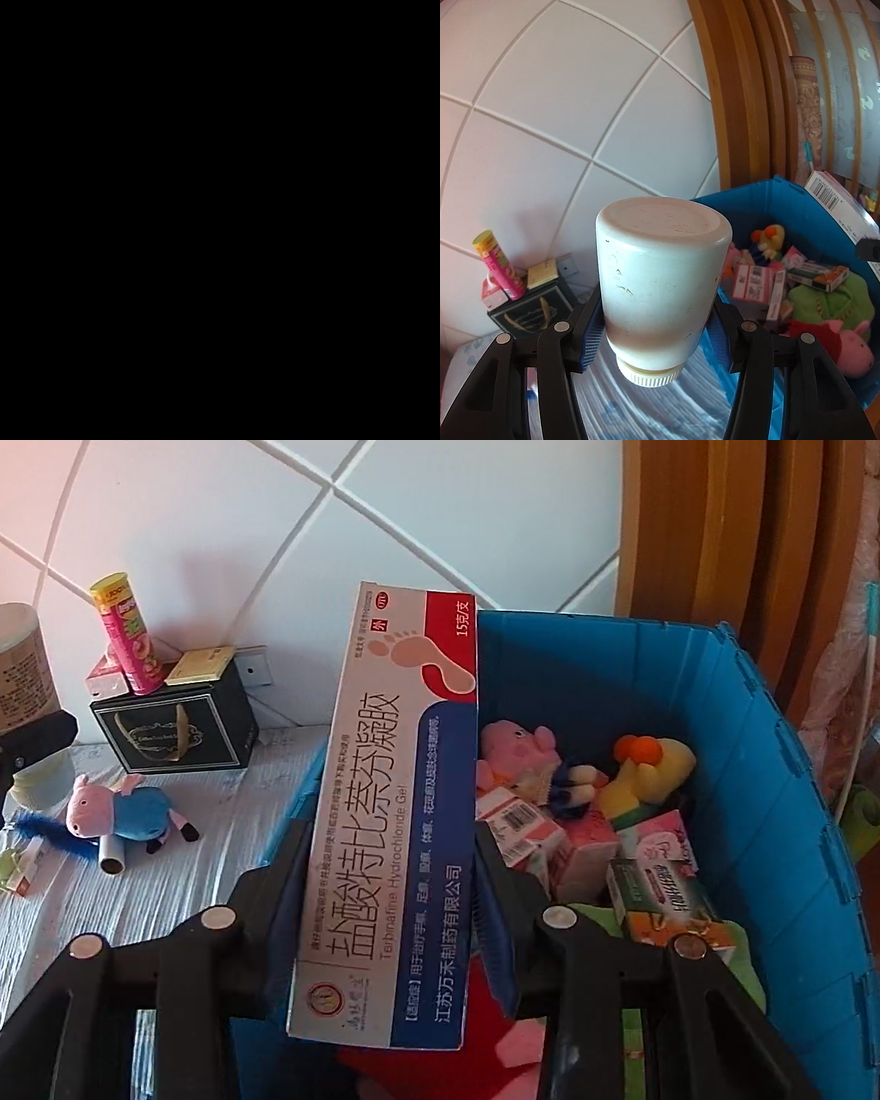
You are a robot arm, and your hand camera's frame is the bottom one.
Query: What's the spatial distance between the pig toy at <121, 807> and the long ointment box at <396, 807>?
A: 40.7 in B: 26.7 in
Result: B
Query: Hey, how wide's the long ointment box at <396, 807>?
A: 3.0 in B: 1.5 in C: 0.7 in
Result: B
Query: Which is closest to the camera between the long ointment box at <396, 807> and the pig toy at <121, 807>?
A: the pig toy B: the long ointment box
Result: B
